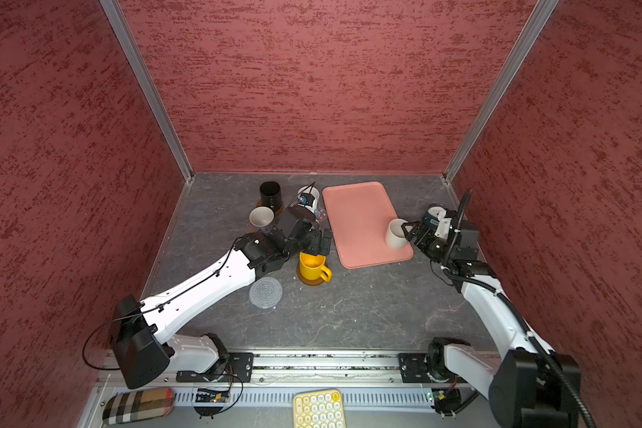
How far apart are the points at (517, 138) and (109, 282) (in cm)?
132.1
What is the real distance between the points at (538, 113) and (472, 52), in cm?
26.7
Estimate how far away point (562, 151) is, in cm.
71.9
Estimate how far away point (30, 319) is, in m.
0.562
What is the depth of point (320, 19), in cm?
77.9
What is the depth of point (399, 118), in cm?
103.8
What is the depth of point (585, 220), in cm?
66.0
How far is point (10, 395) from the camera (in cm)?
52.8
